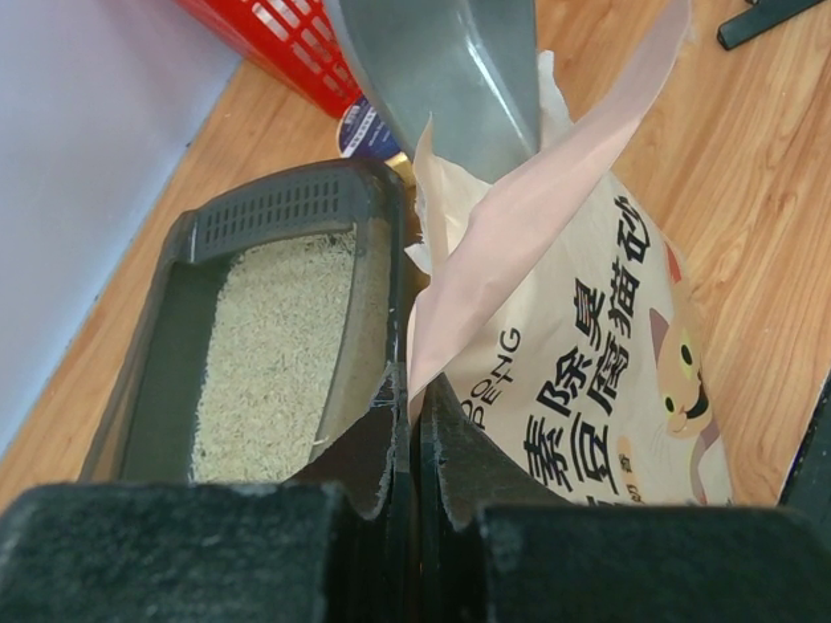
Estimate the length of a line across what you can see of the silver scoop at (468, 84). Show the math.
True size ≈ 6.4 cm
Edge pixels: (361, 84), (537, 84)
Size in pixels = 537 − 361 = 176 px
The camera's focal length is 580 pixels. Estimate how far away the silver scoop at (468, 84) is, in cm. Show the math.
Distance from the camera = focal length × true size / size in pixels = 580 × 6.4 / 176 = 21.1 cm
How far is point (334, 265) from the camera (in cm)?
53.0
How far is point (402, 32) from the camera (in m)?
0.193
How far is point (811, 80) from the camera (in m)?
0.402
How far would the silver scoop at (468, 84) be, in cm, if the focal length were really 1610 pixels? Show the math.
Distance from the camera = focal length × true size / size in pixels = 1610 × 6.4 / 176 = 58.5 cm
